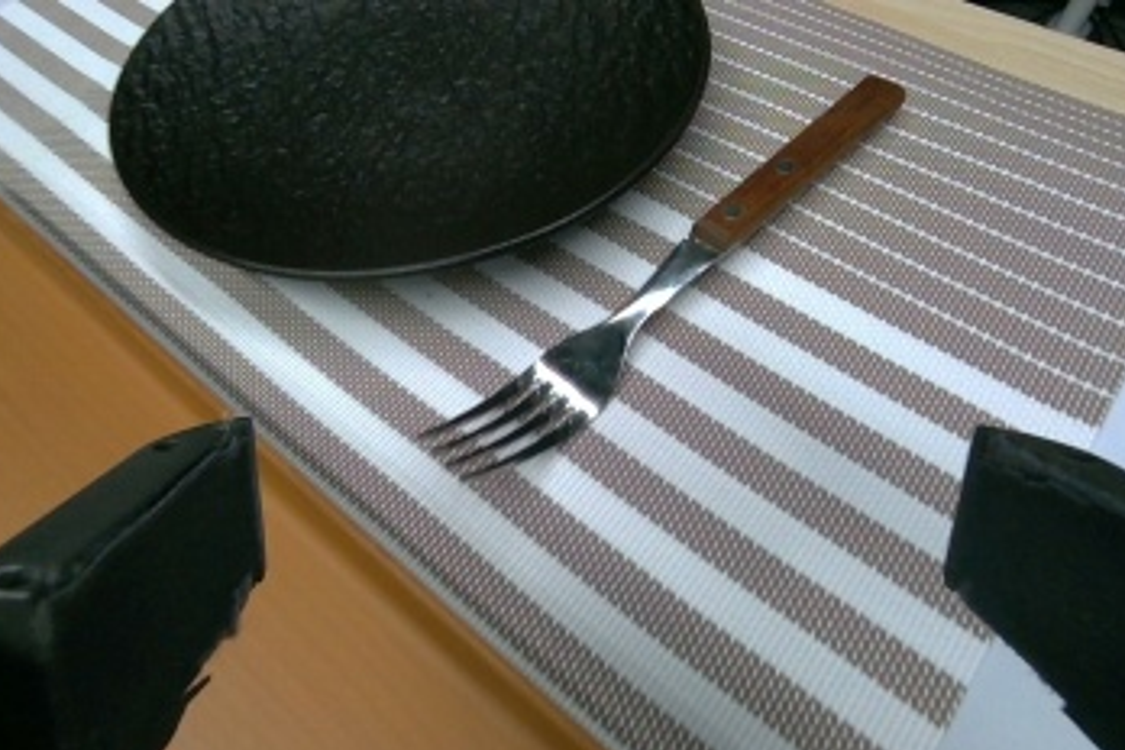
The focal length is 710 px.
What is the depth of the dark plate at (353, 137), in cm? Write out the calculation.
True span ≈ 18.6 cm
Opposite edges: (111, 139), (677, 139)
Span in pixels = 677 − 111 = 566 px
Depth = focal length × true span / span in pixels = 710 × 18.6 / 566 = 23.3 cm
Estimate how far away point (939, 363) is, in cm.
19.5
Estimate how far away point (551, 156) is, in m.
0.23
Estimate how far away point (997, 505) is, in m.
0.08
